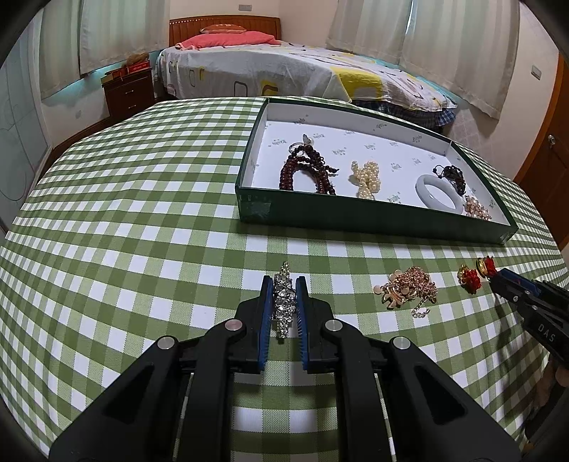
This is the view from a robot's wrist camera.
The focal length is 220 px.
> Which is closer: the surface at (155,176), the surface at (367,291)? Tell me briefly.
The surface at (367,291) is closest.
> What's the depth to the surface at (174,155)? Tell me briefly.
It's roughly 220 mm from the lens.
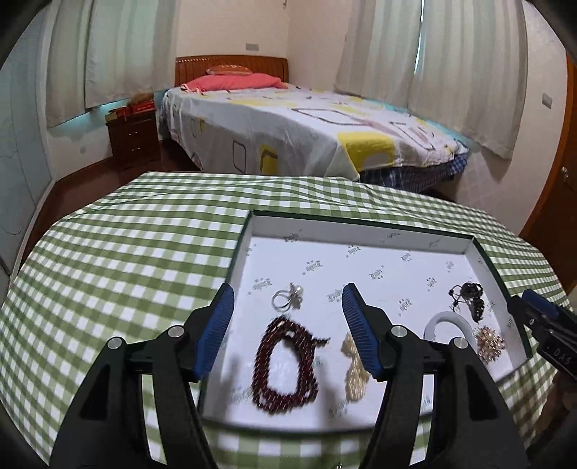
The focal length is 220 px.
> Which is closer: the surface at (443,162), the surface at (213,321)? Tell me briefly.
The surface at (213,321) is closest.
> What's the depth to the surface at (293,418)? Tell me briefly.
It's roughly 118 mm from the lens.
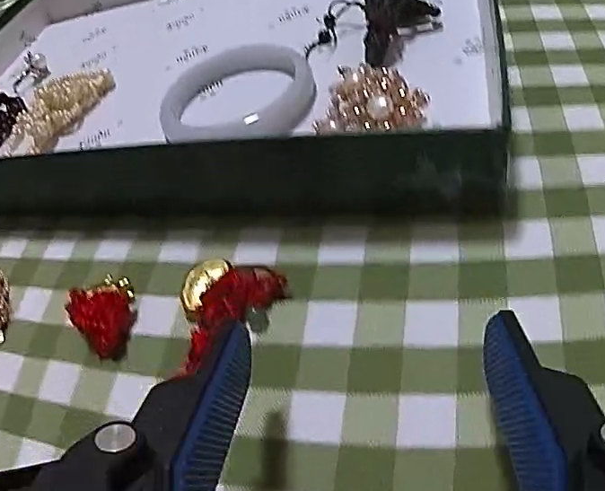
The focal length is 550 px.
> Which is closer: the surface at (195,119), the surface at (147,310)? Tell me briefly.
The surface at (147,310) is closest.
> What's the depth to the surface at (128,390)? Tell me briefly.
It's roughly 159 mm from the lens.
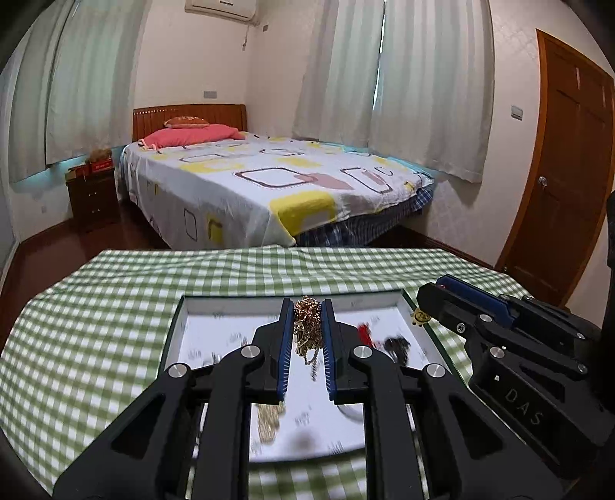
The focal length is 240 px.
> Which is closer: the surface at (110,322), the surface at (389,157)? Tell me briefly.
The surface at (110,322) is closest.
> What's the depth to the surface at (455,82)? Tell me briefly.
It's roughly 1066 mm from the lens.
